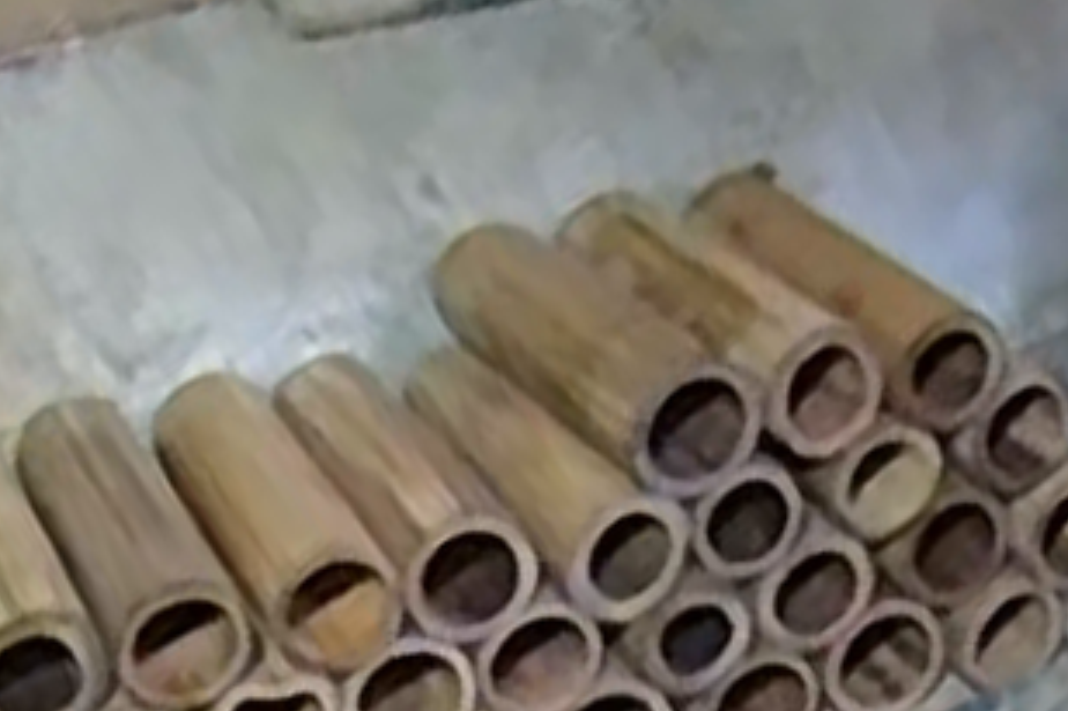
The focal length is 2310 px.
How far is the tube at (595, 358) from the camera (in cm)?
95.8
